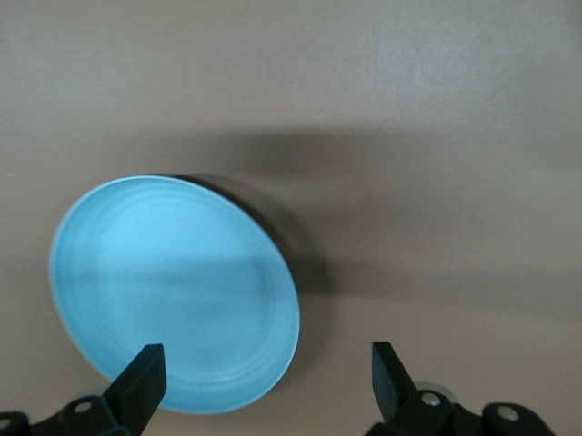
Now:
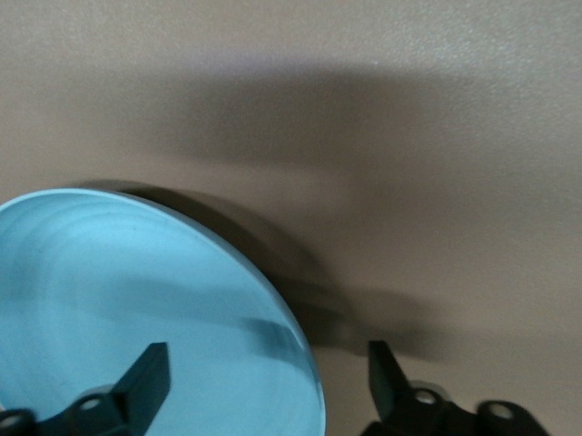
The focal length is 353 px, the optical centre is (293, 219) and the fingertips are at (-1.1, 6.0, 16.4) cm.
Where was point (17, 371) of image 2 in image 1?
[87, 324]
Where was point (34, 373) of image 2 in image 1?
[98, 326]
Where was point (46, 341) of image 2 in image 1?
[107, 303]
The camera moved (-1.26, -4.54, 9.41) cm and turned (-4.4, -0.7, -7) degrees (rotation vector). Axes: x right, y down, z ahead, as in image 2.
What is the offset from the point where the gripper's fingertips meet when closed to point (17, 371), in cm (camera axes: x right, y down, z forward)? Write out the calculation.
Same point in image 1: (87, 324)
Lens distortion: small
Without the rotation = (87, 324) rotated by (4.4, 0.7, 7) degrees = (87, 270)
Disparity in y = 270 - 371 = -101 px
Pixels from centre = 270 - 219 = 51 px
Depth = (focal length * move down - pixels from centre * move ahead) / disparity = (353 * (-4.54) - 51 * 9.41) / (-101) = (-1602.62 - 479.91) / (-101) = -2082.53 / (-101) = 20.6 cm
Right of the camera: about -16.3 cm
Down from the camera: about 9.0 cm
Offset = (right, down, depth) - fingertips = (-16.3, 9.0, 20.6) - (-1.1, 6.0, 16.4) = (-15.2, 3.0, 4.2) cm
Would closing now pinch that exact spot? no
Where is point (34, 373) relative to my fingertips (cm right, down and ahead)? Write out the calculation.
Same point in image 1: (98, 326)
Lens distortion: small
Without the rotation = (98, 326) rotated by (4.4, 0.7, 7) degrees = (97, 273)
Disparity in y = 273 - 373 = -100 px
Pixels from centre = 273 - 219 = 54 px
Depth = (focal length * move down - pixels from centre * move ahead) / disparity = (353 * (-4.54) - 54 * 9.41) / (-100) = (-1602.62 - 508.14) / (-100) = -2110.76 / (-100) = 21.1 cm
Right of the camera: about -15.7 cm
Down from the camera: about 9.4 cm
Offset = (right, down, depth) - fingertips = (-15.7, 9.4, 21.1) - (-1.1, 6.0, 16.4) = (-14.6, 3.4, 4.7) cm
Would closing now pinch that exact spot? no
